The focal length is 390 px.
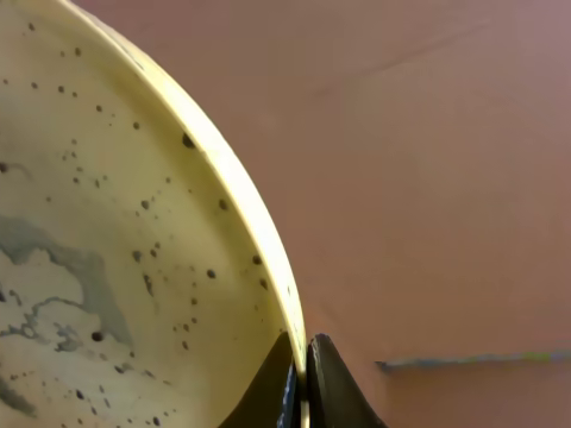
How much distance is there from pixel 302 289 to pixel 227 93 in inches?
14.52

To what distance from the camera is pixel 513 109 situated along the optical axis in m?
0.43

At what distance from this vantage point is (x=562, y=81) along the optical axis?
39.7 cm

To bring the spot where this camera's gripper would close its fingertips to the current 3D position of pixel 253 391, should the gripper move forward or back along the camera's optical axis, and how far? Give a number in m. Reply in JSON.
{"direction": "back", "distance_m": 0.030}

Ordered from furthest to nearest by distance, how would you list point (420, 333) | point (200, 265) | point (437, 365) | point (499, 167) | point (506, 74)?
point (437, 365)
point (420, 333)
point (499, 167)
point (506, 74)
point (200, 265)

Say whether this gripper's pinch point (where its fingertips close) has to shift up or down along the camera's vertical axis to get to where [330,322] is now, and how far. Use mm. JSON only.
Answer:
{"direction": "down", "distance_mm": 175}

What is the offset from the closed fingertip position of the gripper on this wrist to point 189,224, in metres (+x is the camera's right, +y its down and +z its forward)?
(-0.027, -0.032, 0.000)

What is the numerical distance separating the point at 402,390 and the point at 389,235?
1.880 ft

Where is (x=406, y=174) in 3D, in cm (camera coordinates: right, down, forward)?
(16.3, -5.4, 51.2)

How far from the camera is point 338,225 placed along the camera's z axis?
601 millimetres

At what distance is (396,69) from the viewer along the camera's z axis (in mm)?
415

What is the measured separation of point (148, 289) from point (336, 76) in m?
0.38

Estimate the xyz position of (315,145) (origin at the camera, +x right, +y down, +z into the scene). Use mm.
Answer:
(40, -89, 503)

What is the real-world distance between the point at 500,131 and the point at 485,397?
79.3 cm

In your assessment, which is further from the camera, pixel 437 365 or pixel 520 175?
pixel 437 365

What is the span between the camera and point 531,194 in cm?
50.5

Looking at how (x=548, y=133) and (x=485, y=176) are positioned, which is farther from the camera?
(x=485, y=176)

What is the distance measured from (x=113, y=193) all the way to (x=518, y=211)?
569 mm

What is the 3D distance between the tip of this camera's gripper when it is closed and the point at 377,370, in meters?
0.87

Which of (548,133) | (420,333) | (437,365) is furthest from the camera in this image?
(437,365)

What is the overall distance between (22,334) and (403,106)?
0.42 meters

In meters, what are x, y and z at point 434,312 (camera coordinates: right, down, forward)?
(0.286, 0.188, 0.726)

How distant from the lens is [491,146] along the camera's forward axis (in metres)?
0.46

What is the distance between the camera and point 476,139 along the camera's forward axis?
0.46m

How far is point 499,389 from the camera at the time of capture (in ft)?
2.99

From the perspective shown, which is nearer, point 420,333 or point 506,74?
point 506,74

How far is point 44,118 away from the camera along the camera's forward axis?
97 millimetres
